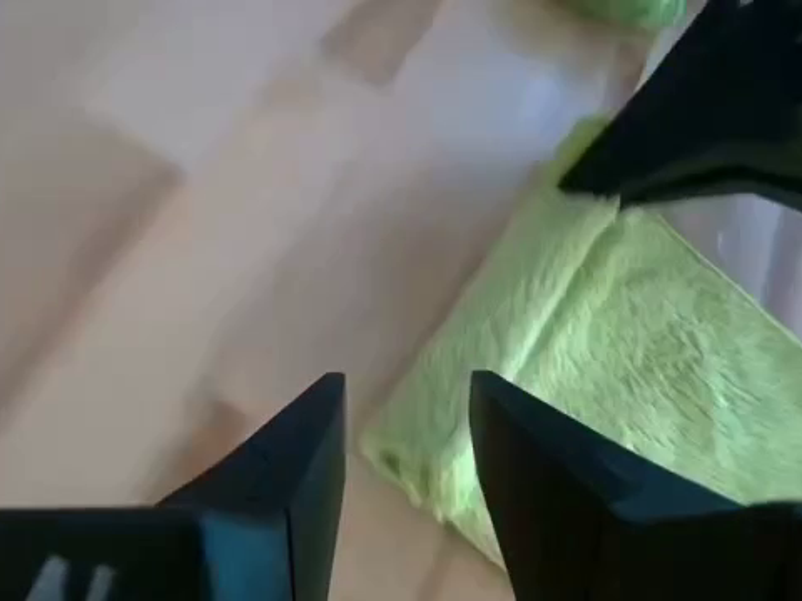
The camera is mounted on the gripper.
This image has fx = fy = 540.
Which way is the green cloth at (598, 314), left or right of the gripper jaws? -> Pretty sure it's right.
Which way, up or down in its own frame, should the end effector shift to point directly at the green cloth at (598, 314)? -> It's down in the gripper's frame.
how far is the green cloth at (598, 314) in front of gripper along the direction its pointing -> Roughly 3.9 in ahead of the tips.
